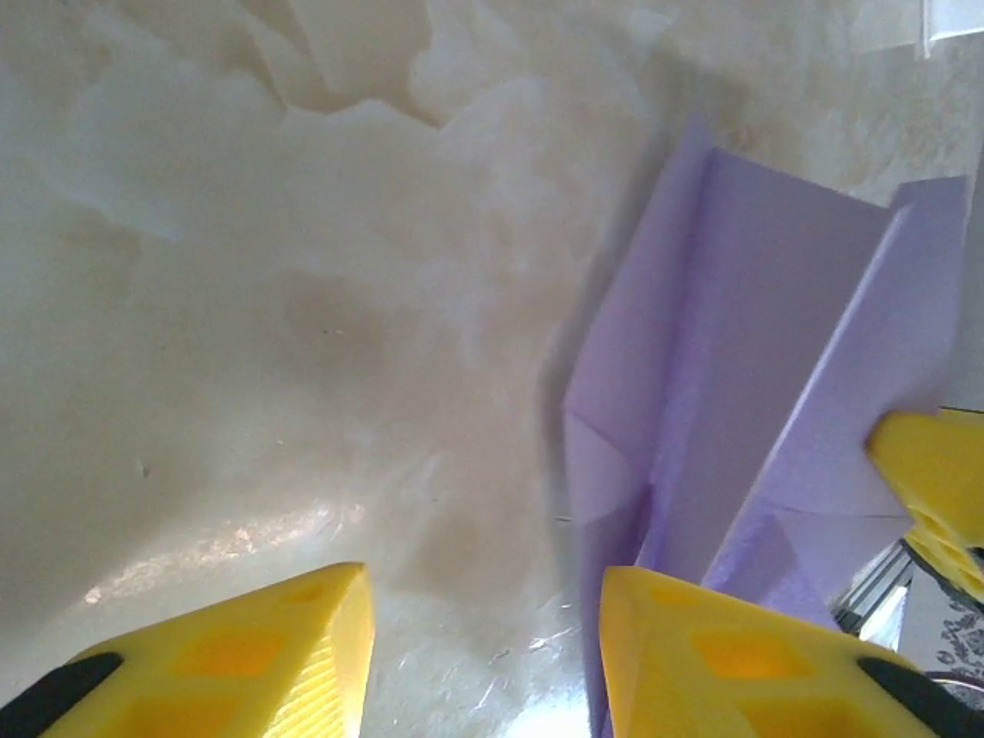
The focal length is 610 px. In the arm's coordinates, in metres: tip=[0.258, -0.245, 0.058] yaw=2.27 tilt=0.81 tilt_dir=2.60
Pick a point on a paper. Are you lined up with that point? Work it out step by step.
Paper: at (780, 311)
Spot straight below the gripper: (329, 503)
Gap right in the picture: about 0.118 m
Gap up in the picture: about 0.036 m
Picture right, in the arm's axes = (cos(yaw), sin(yaw)) = (cos(2.27), sin(2.27)) = (-0.644, 0.765)
Picture up, in the arm's axes = (-sin(yaw), cos(yaw)) = (-0.765, -0.644)
Move = gap right * picture right + gap up * picture up = 0.118 * (-0.644, 0.765) + 0.036 * (-0.765, -0.644) = (-0.104, 0.067) m
New position = tip + move = (0.258, -0.245) + (-0.104, 0.067) = (0.154, -0.178) m
Length of the move = sqrt((-0.104)^2 + 0.067^2) = 0.124 m
Lined up (within 0.02 m)? 0.124 >= 0.02, so no
